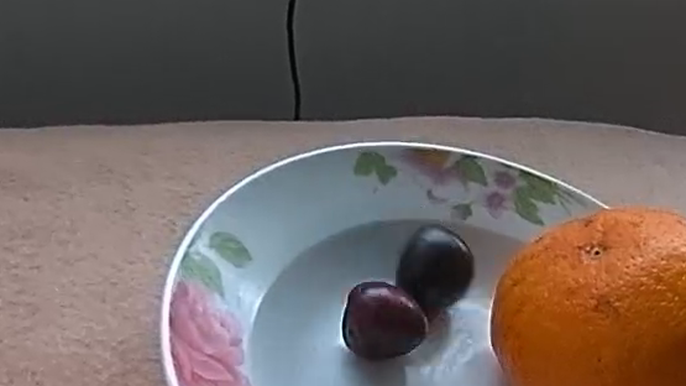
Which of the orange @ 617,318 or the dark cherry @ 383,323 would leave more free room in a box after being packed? the dark cherry
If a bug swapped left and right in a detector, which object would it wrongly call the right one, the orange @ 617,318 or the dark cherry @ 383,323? the dark cherry
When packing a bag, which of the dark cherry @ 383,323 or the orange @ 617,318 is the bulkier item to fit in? the orange
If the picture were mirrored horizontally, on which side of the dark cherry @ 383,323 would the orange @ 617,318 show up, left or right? left
